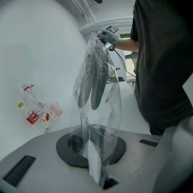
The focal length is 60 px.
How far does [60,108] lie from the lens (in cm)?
38.9

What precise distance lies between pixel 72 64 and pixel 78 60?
0.839 ft

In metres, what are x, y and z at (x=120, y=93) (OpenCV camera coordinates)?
(0.190, -0.028, 0.436)

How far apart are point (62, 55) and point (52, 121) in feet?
2.162

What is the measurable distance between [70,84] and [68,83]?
0.027 meters

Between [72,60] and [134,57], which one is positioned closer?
[72,60]

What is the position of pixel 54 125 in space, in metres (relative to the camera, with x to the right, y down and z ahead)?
(-0.278, 0.200, 0.303)

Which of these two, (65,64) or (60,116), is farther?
(65,64)

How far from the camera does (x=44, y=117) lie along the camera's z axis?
23.4 centimetres

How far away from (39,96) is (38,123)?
0.171 m

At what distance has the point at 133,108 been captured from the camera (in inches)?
11.90

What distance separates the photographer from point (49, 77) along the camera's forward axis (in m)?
0.343

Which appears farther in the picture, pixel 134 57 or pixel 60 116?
pixel 134 57

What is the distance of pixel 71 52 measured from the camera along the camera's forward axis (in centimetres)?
65.8

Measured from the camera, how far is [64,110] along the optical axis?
41.5 cm

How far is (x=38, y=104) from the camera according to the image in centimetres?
24.1

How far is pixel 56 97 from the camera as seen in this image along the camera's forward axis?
0.396m
